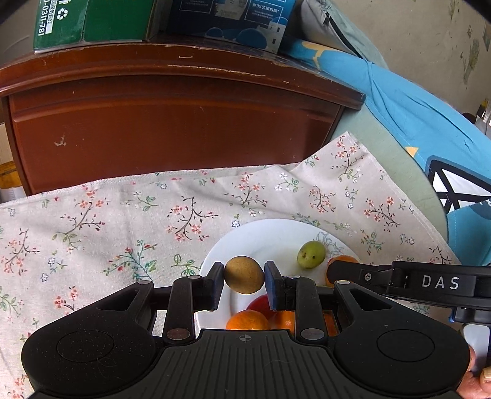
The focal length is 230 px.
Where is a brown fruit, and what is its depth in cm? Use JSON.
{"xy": [242, 273], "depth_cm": 14.1}
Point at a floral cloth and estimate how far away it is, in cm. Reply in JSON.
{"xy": [74, 245], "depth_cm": 17.7}
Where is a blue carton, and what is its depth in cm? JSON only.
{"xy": [256, 24], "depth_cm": 33.0}
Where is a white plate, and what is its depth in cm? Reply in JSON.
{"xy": [264, 240], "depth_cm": 24.3}
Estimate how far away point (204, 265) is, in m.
0.194
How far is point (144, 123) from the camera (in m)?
0.211
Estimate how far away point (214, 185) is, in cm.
29.4
